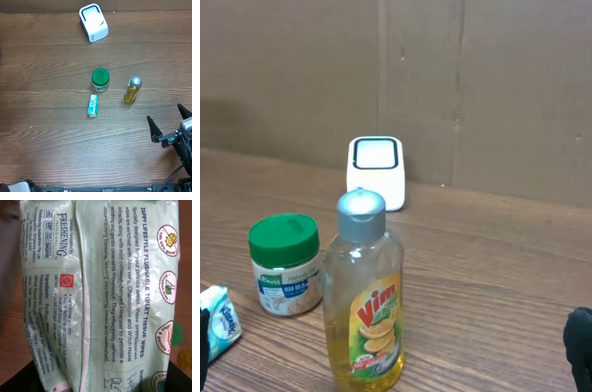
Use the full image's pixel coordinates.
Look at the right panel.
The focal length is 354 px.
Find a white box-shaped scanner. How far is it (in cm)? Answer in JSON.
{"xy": [376, 172], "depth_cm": 54.8}
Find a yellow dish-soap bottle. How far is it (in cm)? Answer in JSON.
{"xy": [365, 294], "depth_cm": 23.1}
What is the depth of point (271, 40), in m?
0.698
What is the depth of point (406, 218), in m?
0.545
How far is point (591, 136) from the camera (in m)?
0.532
